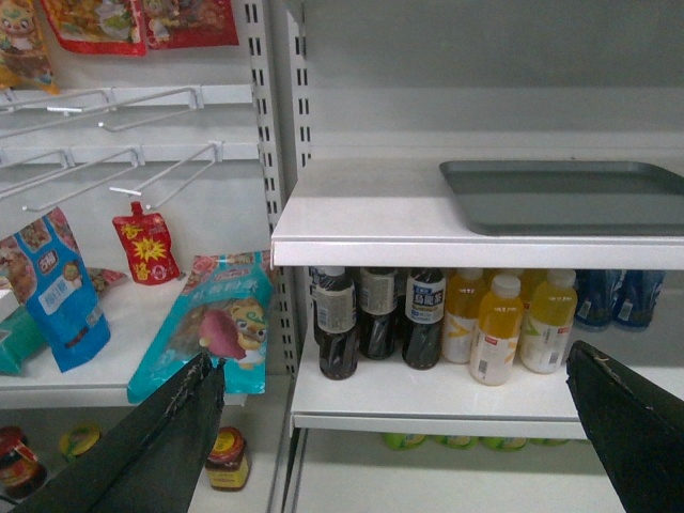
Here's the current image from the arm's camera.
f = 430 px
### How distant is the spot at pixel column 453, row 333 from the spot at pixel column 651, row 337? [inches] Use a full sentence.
The Euclidean distance from the spot at pixel column 651, row 337 to the spot at pixel column 453, row 333 measures 15.7 in.

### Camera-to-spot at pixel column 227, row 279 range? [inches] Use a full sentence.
The distance between the lens and the spot at pixel column 227, row 279 is 31.8 in.

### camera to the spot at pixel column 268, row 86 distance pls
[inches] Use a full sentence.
The spot at pixel column 268, row 86 sits 29.7 in from the camera.

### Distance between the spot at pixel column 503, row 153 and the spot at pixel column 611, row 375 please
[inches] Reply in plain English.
Straight-line distance, the spot at pixel column 503, row 153 to the spot at pixel column 611, row 375: 30.2 in.

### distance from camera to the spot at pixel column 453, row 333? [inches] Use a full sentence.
The distance between the lens and the spot at pixel column 453, row 333 is 27.7 in.

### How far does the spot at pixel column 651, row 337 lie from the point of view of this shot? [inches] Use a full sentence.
From the lens, the spot at pixel column 651, row 337 is about 30.7 in away.

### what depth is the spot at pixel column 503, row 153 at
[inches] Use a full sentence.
The depth of the spot at pixel column 503, row 153 is 30.7 in.

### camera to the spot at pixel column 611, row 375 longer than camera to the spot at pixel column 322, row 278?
no

